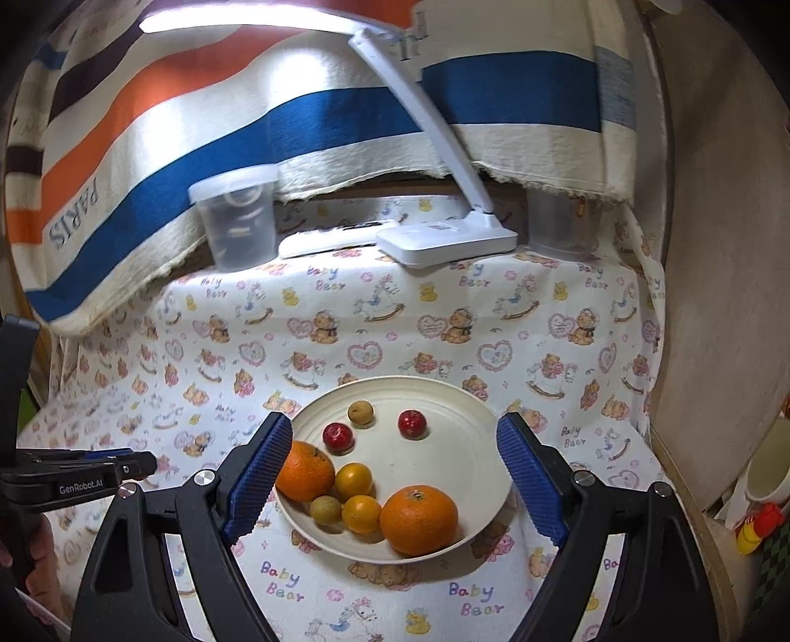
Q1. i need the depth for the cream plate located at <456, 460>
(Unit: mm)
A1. Roughly 234 mm

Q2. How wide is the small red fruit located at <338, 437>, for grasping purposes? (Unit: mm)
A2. Roughly 27 mm

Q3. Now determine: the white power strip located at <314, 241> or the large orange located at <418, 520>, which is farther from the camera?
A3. The white power strip

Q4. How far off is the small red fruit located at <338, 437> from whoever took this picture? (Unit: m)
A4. Roughly 0.246 m

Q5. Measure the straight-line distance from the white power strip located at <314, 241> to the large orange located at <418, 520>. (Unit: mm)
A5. Roughly 278 mm

